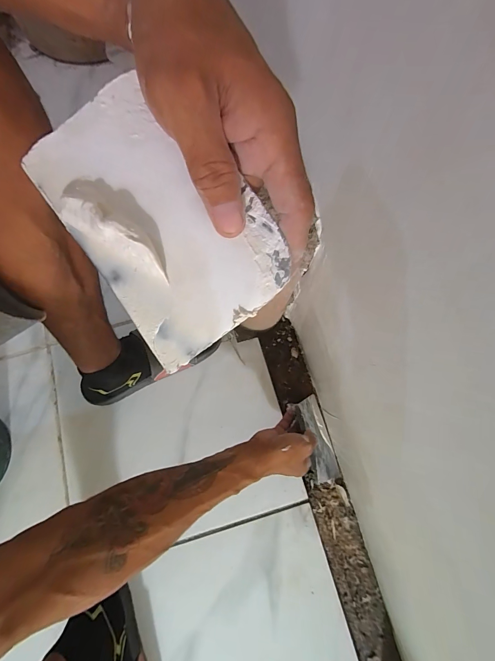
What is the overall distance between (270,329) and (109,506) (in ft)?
1.334

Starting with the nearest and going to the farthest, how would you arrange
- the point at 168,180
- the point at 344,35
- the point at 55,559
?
the point at 168,180 → the point at 55,559 → the point at 344,35

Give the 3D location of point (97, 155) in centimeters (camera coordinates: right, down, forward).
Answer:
(-8.2, -9.6, 17.0)

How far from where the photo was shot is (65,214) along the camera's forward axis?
17.0 cm

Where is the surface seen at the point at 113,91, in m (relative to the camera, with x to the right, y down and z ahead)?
(-0.072, -0.129, 0.167)

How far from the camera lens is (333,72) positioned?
1.173 feet

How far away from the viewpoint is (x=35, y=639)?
0.520 metres

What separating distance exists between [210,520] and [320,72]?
25.64 inches

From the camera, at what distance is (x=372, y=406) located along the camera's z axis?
31.9 centimetres

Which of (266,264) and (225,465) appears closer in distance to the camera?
(266,264)

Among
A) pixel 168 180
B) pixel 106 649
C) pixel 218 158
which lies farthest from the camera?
pixel 106 649

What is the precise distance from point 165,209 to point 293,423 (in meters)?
0.423

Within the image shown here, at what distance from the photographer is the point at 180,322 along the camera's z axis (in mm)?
173

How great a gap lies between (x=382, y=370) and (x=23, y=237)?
32.3 cm

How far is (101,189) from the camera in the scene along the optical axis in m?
0.170

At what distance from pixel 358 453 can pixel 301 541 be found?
0.717 ft

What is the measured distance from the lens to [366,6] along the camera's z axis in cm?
27.1

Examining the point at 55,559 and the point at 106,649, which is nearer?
the point at 55,559

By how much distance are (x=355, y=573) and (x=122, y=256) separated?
1.960 ft

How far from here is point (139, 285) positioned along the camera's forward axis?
17.3cm

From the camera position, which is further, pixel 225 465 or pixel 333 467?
pixel 333 467

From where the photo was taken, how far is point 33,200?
0.800ft

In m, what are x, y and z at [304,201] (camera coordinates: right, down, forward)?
(0.028, -0.065, 0.155)
